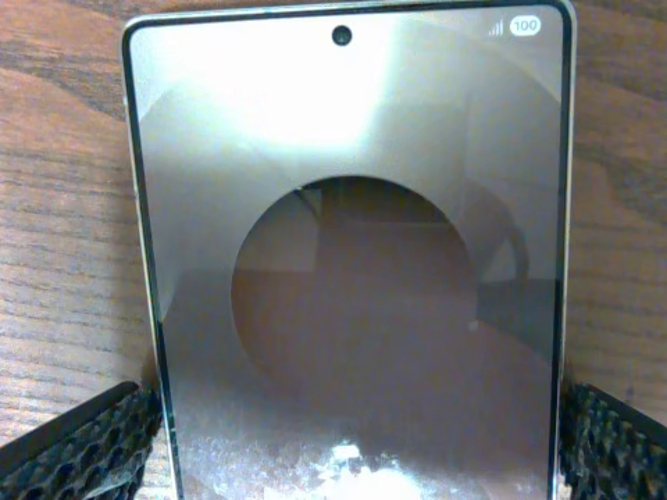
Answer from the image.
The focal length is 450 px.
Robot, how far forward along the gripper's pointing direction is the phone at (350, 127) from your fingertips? Close to 1.1 centimetres.
